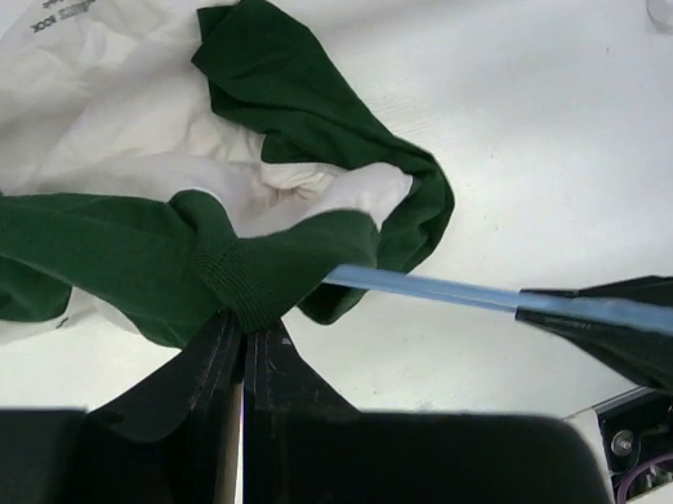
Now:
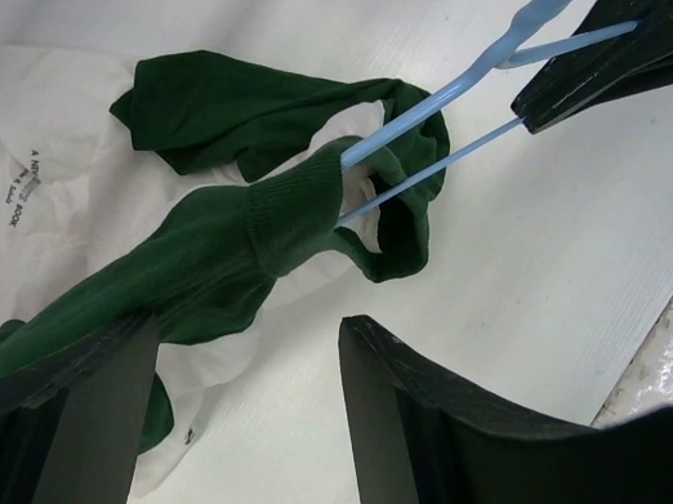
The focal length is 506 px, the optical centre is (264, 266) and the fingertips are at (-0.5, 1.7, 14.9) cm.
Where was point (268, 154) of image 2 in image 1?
[293, 148]
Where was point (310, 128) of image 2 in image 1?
[340, 152]
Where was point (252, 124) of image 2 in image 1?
[298, 115]
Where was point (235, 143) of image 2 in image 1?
[273, 121]
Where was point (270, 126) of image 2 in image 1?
[310, 127]
